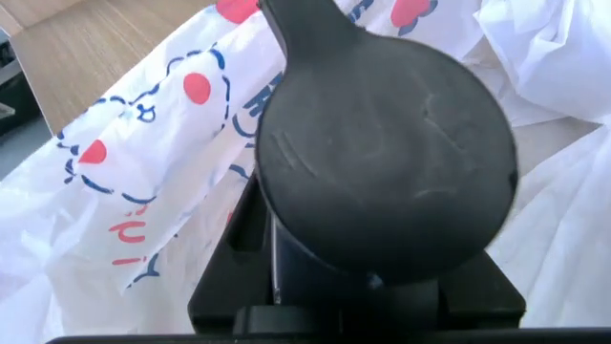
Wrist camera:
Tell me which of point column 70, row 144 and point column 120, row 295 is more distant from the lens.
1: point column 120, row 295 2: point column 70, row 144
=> 1
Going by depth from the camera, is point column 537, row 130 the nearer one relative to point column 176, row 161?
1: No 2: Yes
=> 1
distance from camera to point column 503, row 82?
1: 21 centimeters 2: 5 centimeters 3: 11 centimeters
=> 1
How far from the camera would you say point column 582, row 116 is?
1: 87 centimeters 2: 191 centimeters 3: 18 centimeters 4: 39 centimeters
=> 3
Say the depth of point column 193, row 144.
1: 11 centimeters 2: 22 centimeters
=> 1
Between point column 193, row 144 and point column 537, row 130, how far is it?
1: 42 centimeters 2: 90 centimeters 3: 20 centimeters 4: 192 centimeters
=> 3
